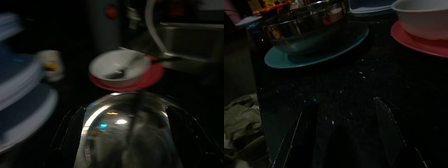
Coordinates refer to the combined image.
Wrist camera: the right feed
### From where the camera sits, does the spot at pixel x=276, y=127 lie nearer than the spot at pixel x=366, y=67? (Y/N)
Y

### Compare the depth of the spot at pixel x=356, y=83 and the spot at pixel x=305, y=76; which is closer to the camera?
It looks like the spot at pixel x=356, y=83 is nearer.

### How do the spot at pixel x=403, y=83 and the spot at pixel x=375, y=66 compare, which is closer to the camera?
The spot at pixel x=403, y=83, it seems.

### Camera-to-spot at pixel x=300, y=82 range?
Depth: 20.7 cm.

